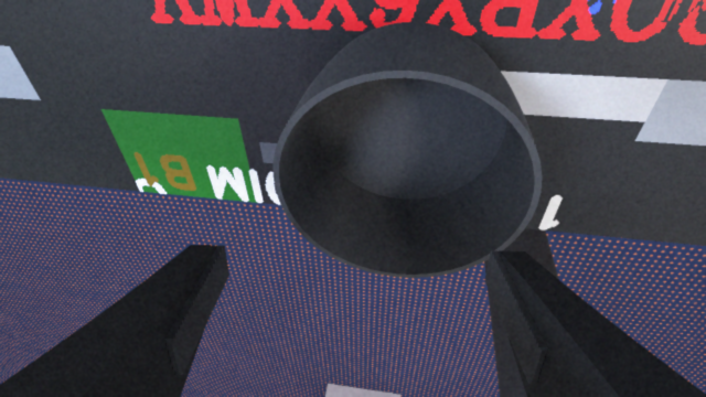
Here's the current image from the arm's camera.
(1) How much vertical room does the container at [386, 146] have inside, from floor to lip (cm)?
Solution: 3.6 cm
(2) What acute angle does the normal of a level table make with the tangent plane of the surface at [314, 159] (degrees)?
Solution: 6°
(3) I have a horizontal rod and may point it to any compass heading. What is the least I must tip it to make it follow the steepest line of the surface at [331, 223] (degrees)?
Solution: 88°
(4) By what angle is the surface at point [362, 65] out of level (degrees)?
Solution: 89°
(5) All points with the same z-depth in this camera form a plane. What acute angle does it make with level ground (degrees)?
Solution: 42°
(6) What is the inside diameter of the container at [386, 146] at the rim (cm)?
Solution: 7.0 cm
